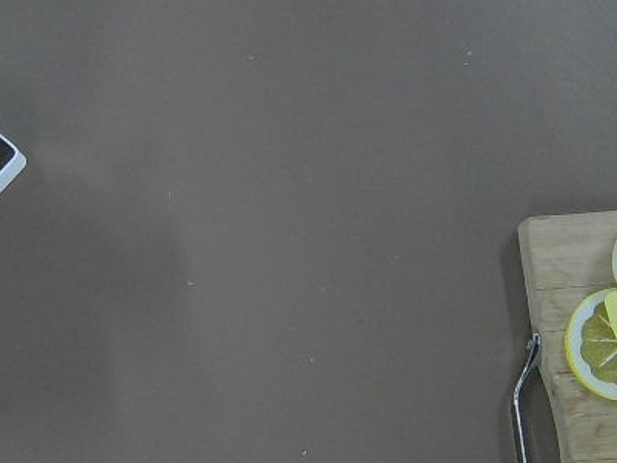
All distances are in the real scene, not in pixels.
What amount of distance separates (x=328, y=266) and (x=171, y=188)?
9.9 centimetres

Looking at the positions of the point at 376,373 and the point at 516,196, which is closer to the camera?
the point at 376,373

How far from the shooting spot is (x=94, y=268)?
1.279 ft

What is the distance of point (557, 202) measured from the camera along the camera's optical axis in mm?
410

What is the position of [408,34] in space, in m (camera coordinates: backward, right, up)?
(-0.437, 0.059, 0.117)

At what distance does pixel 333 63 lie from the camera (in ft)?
1.410

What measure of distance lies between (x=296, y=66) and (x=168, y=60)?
2.95 inches

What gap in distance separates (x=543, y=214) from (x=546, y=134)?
4.8cm

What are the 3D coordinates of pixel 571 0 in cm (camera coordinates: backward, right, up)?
(-44.7, 15.8, 13.9)

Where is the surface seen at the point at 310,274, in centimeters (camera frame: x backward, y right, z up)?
(-39.3, 0.1, -2.4)

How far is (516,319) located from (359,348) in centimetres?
8.7

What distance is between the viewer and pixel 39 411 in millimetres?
367

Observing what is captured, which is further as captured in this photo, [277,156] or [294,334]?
[277,156]

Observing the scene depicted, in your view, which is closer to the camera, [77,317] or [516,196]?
[77,317]

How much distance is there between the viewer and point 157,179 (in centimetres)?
40.5

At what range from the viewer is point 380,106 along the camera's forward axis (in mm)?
423

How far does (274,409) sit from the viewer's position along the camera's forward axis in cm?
37.2

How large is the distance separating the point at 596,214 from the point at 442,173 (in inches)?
3.37

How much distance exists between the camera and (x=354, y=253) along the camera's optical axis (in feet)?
1.305

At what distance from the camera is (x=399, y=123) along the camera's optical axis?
1.380ft

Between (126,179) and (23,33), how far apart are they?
0.367 ft
